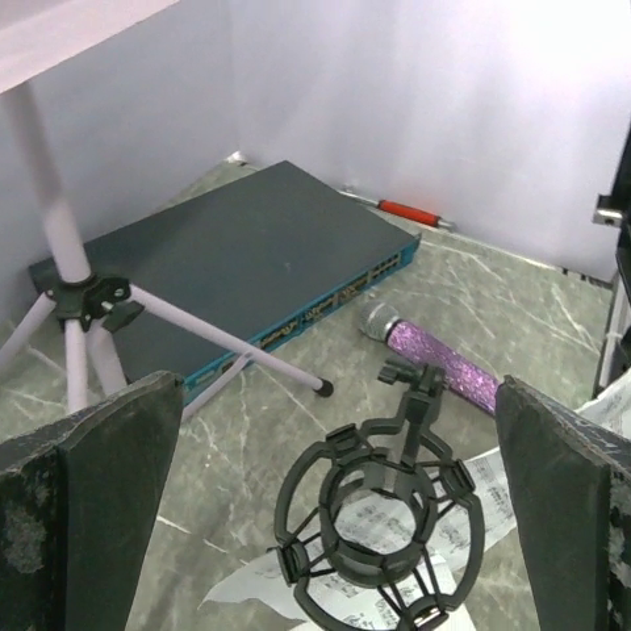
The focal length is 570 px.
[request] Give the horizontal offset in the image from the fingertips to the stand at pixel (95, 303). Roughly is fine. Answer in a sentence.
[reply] To be in line with the stand at pixel (95, 303), the fingertips should slide 18 cm to the left.
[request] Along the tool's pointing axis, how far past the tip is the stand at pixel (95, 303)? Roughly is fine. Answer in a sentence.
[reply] The forward offset of the stand at pixel (95, 303) from the gripper's fingertips along the approach axis is 18 cm.
